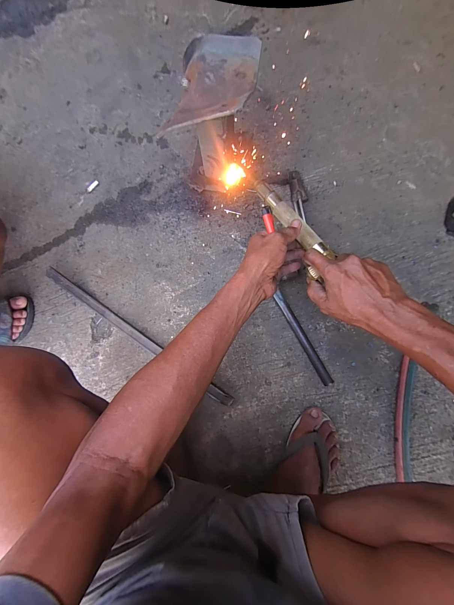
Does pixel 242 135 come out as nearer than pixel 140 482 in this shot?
No

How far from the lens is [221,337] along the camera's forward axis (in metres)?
0.314

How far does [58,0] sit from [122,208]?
63.6cm

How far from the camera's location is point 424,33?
64.3cm

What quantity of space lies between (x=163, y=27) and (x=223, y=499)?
1065 millimetres

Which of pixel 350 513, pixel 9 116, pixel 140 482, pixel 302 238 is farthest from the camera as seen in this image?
pixel 9 116

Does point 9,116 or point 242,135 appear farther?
point 9,116

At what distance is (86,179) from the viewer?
64.5 cm

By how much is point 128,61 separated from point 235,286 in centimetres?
74.8

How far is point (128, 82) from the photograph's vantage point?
0.666 meters

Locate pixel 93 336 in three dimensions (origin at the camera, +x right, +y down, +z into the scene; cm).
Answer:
(-30.9, 7.9, 59.9)

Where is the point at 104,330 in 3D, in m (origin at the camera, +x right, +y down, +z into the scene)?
(-0.284, 0.065, 0.600)

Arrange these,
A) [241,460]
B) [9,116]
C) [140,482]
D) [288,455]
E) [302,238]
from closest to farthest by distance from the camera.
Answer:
[140,482]
[302,238]
[288,455]
[241,460]
[9,116]

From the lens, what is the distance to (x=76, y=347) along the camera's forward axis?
601 mm

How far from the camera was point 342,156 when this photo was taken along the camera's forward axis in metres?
0.608

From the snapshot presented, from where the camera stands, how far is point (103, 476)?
22.4cm

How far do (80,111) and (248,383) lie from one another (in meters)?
0.794

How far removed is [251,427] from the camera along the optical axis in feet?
1.776

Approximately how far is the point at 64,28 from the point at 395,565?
3.967 feet

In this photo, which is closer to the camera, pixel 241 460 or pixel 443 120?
pixel 241 460

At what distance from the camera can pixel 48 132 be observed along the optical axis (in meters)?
0.680

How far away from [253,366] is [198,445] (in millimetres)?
199

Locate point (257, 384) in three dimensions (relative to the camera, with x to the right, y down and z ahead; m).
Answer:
(0.065, 0.176, 0.554)
